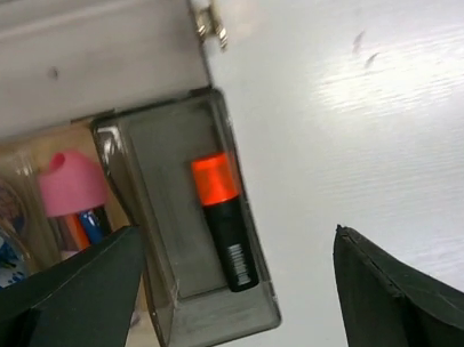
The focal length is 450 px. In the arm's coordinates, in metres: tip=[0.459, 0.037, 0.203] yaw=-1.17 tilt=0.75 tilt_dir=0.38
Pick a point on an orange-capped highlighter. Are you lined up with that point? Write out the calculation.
Orange-capped highlighter: at (218, 191)
Spot straight below the gripper: (239, 176)
Offset right in the picture ≈ -0.015 m
Offset up in the picture ≈ -0.010 m
Picture right, in the arm's axes = (cos(yaw), sin(yaw)) = (cos(-1.17), sin(-1.17)) = (0.390, -0.921)
Picture up, in the arm's axes = (-sin(yaw), cos(yaw)) = (0.921, 0.390)
Move = offset right × picture right + offset up × picture up = -0.015 × (0.390, -0.921) + (-0.010) × (0.921, 0.390) = (-0.015, 0.010) m
New position = tip + move = (0.459, 0.037) + (-0.015, 0.010) = (0.444, 0.047) m
Distance to move = √((-0.015)² + 0.010²) = 0.018 m
Lined up (within 0.02 m)? 0.018 < 0.02, so yes
